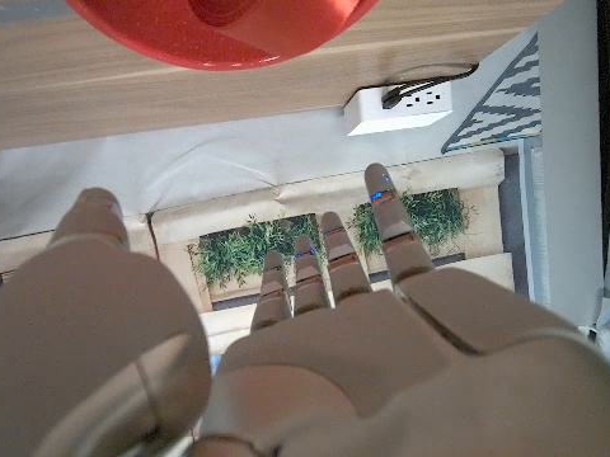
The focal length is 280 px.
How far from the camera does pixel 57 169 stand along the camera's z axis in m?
0.40

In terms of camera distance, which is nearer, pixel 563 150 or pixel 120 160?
pixel 120 160

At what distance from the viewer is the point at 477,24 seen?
324 millimetres

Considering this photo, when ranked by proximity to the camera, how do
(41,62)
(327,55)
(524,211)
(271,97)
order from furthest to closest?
(524,211) > (271,97) > (327,55) > (41,62)

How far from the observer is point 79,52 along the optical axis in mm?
218

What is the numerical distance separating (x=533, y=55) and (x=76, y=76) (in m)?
0.69

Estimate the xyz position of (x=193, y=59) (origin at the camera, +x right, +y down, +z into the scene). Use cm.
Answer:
(-7.6, -10.5, 18.5)

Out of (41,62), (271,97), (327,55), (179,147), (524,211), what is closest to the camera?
(41,62)

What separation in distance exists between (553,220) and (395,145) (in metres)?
1.10

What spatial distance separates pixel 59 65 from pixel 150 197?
0.24 m

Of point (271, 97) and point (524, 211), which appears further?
point (524, 211)

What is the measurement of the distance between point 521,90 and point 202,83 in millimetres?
554

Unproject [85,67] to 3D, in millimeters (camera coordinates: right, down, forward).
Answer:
(-202, -136, 239)

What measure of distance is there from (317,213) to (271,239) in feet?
0.28

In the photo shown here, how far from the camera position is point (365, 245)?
0.51m

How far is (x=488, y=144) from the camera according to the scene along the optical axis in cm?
56.6

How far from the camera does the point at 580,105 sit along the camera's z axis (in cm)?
126.1

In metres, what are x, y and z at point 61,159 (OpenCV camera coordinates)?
(-0.389, -0.102, 0.404)

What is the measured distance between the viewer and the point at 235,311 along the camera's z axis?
485 millimetres

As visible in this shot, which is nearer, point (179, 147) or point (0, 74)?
point (0, 74)

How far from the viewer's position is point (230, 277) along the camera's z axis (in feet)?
1.56

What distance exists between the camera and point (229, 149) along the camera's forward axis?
0.46 metres

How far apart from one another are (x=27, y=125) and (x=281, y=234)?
37.8 cm
